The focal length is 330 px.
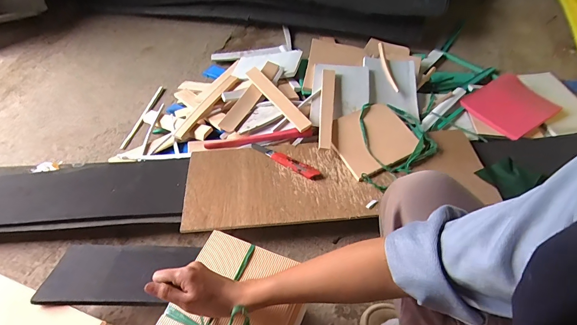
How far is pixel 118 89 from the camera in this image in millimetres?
1221

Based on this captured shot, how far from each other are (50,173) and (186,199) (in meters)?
0.385

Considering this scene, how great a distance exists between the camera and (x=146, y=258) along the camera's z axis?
2.333 ft

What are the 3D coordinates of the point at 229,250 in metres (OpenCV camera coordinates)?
(-0.090, 0.135, 0.509)

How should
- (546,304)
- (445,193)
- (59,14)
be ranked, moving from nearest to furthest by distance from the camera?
(546,304)
(445,193)
(59,14)

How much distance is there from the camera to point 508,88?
3.329ft

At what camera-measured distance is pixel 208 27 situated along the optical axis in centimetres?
135.7

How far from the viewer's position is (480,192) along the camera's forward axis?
710 millimetres

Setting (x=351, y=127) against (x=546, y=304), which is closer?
(x=546, y=304)

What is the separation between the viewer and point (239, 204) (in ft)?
2.481

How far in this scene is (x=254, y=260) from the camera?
1.631 ft

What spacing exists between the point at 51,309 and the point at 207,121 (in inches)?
21.71

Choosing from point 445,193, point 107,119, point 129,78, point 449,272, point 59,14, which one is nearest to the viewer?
point 449,272

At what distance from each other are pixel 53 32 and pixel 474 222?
199.8 cm

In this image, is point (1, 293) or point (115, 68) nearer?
point (1, 293)

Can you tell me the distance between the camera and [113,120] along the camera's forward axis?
3.497 feet

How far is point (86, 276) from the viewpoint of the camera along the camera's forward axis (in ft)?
2.130

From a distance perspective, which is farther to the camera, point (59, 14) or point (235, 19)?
point (59, 14)

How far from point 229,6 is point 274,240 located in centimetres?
100.1

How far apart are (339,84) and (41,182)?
2.723ft

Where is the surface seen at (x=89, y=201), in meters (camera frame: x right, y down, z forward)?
(-0.469, 0.092, 0.782)

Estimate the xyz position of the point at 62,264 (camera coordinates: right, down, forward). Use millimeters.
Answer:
(-459, 207, 674)

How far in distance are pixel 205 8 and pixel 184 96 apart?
0.549 metres
